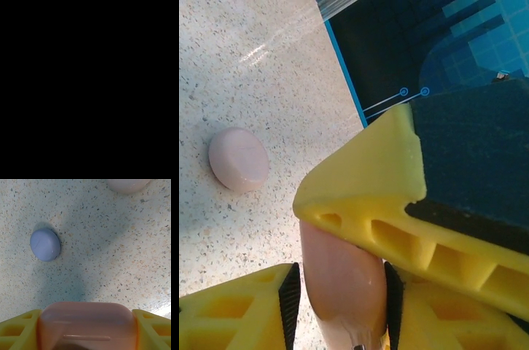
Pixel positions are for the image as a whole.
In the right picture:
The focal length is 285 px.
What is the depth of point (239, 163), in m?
0.197
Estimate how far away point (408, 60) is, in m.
0.585
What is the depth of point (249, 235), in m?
0.207
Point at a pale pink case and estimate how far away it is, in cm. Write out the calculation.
Location: (239, 159)
Edge pixels: (226, 129), (251, 190)
Span in the image = √((251 - 226)² + (190 - 129)²) = 66 px
True span ≈ 4.6 cm
Depth = focal length · true span / span in the image = 285 · 4.6 / 66 = 19.9 cm
